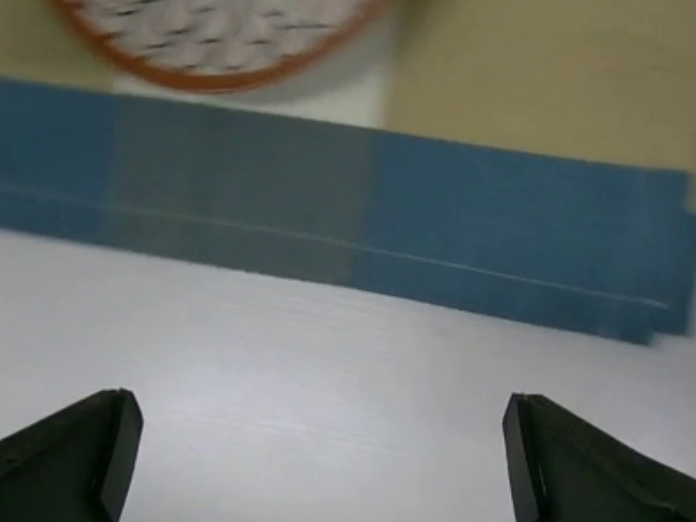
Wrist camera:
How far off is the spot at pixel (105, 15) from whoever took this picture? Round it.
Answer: 34 cm
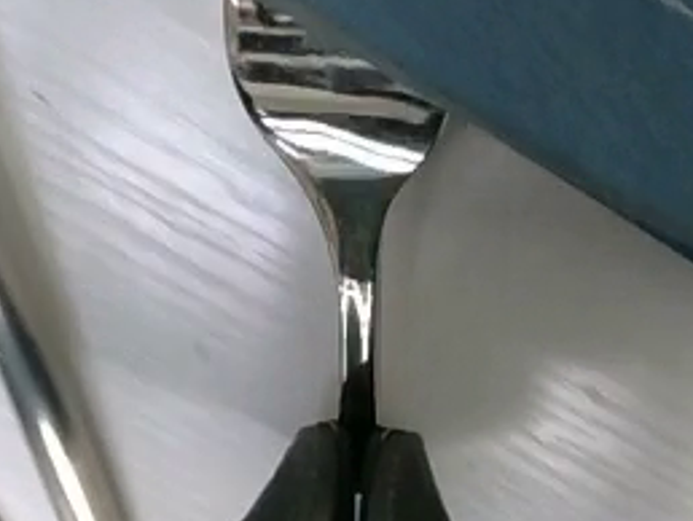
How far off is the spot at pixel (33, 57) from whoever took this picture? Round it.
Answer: 13 cm
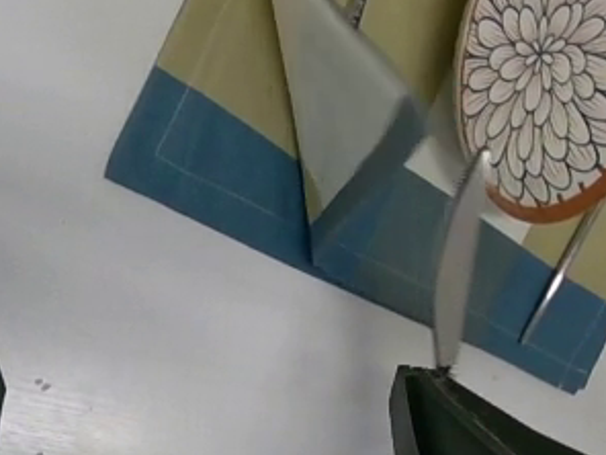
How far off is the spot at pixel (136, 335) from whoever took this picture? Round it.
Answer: 41 cm
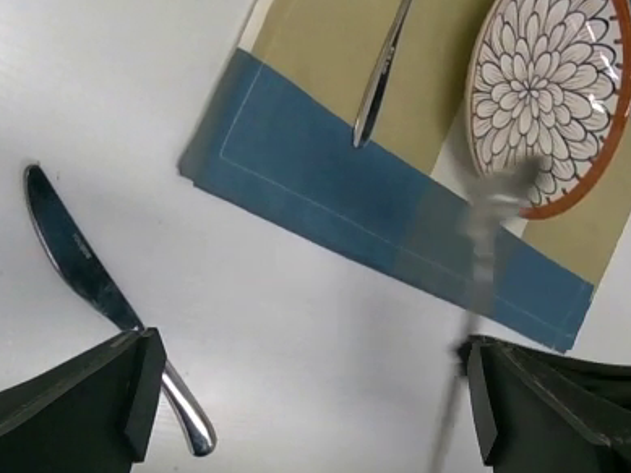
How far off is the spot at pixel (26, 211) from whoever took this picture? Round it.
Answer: 34 cm
